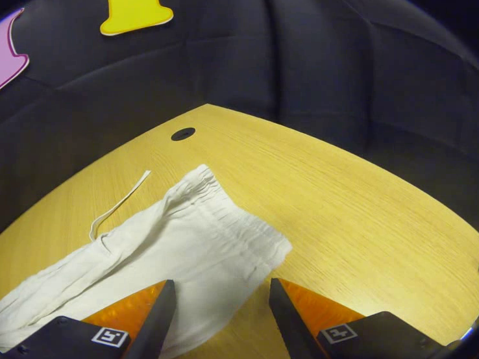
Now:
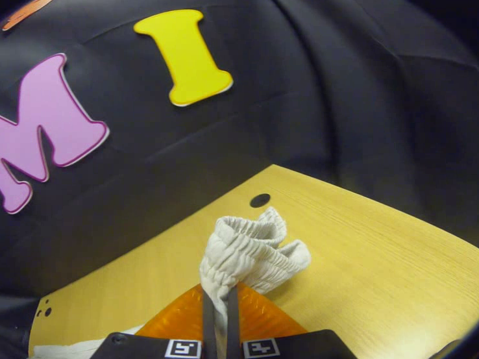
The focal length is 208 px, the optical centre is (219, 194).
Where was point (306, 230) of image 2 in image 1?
[229, 162]
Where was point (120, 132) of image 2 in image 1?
[43, 61]
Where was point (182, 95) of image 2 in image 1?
[114, 26]
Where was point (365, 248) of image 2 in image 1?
[306, 186]
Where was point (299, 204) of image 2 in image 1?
[225, 139]
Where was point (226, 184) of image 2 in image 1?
[148, 122]
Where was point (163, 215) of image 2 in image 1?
[75, 155]
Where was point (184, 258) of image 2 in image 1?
[86, 201]
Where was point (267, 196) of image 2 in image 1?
[191, 130]
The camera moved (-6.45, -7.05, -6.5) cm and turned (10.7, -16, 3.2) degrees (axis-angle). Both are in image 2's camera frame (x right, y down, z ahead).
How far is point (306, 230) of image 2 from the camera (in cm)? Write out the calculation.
In image 1: (229, 162)
Lens distortion: too large to triangulate
Estimated depth ≈ 34.7 cm
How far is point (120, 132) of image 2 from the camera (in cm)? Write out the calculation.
In image 1: (43, 61)
Lens distortion: too large to triangulate
Estimated depth ≈ 41.4 cm
